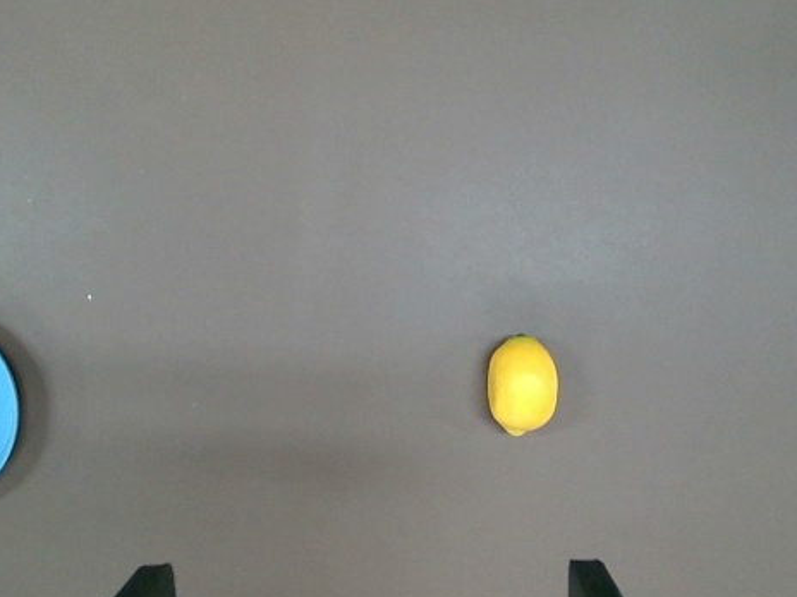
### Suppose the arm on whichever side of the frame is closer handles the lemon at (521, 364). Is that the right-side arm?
yes

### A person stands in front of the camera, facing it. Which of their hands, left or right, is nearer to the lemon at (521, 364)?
left

